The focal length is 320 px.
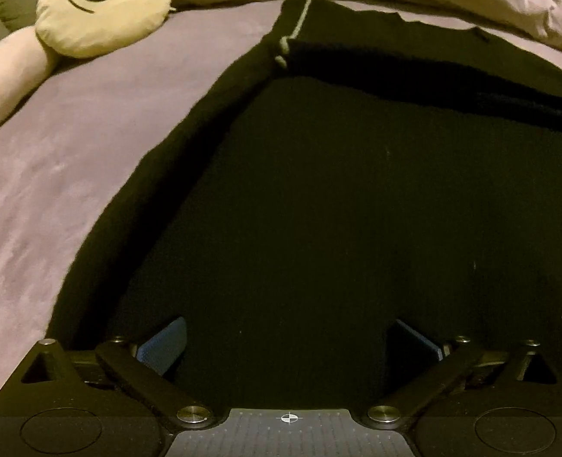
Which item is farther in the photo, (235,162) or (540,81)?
(540,81)

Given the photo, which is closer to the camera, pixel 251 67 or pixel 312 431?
pixel 312 431

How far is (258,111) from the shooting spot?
0.239 meters

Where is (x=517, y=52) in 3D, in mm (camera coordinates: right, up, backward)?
(358, 277, -335)

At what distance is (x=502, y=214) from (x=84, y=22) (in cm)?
61.6

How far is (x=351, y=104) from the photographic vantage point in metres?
0.245

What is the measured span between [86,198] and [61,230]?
33mm

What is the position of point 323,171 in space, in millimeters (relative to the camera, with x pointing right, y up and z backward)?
(27, 35, -197)

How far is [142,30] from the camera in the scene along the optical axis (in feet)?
1.473

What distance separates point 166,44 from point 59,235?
36.0cm

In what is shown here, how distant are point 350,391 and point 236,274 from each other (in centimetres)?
8.0

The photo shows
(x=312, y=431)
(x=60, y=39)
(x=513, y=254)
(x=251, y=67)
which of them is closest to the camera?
(x=312, y=431)

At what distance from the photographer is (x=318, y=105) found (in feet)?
0.804

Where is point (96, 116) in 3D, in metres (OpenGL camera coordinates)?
(-0.204, 0.125, -0.297)

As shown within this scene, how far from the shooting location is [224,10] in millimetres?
518

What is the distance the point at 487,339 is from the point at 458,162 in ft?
0.413

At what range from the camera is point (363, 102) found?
248 mm

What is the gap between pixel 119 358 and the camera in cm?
8.1

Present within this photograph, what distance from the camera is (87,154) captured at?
0.253m

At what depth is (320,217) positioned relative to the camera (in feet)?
0.582

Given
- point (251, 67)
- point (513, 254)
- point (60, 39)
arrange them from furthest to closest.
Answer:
point (60, 39) → point (251, 67) → point (513, 254)

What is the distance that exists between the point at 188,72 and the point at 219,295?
29.1 centimetres
